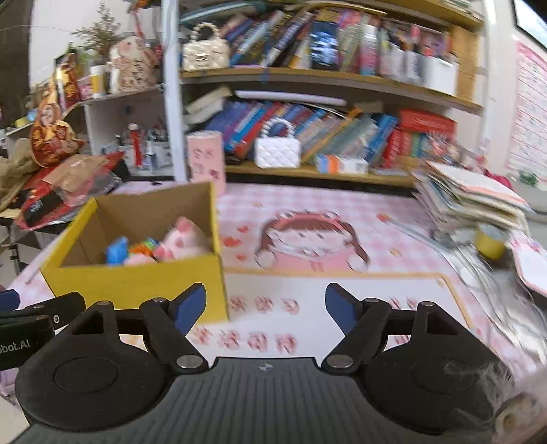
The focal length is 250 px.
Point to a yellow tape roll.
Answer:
(490,244)

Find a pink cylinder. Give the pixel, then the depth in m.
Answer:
(207,161), 0.611 m

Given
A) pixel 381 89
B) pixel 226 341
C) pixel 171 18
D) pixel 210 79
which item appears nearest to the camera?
pixel 226 341

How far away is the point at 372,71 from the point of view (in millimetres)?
574

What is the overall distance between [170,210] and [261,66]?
19.34 inches

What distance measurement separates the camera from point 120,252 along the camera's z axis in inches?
14.39

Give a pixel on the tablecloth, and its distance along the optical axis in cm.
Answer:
(307, 290), 38.7 cm

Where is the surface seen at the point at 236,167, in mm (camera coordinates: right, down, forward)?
(-82, -178, 748)

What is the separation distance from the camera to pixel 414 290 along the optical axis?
0.373 meters

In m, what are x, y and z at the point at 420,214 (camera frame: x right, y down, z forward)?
(0.426, -0.035, 0.601)

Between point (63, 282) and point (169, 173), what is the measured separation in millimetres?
654

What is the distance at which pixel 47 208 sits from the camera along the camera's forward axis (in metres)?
0.554

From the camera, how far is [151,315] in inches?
3.15

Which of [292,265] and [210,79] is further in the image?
[210,79]

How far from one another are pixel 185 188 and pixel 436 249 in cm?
53.3

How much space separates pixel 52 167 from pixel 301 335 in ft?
3.661

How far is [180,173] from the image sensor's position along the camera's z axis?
0.759 m

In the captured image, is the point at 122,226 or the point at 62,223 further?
the point at 62,223

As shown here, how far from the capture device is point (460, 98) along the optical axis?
52.3 centimetres

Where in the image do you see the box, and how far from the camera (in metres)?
(137,283), 0.268 metres

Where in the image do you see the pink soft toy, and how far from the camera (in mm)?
[184, 239], 373 mm

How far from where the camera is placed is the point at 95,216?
0.409 meters
